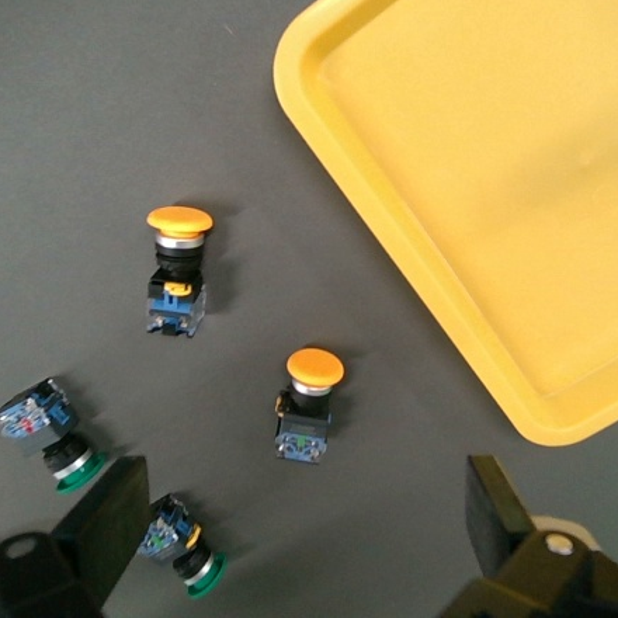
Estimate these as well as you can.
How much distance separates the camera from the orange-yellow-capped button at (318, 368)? Maybe 37.0 cm.
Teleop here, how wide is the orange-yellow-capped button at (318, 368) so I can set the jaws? My estimate is 3.8 cm.
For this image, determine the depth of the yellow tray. Around 33.0 cm.
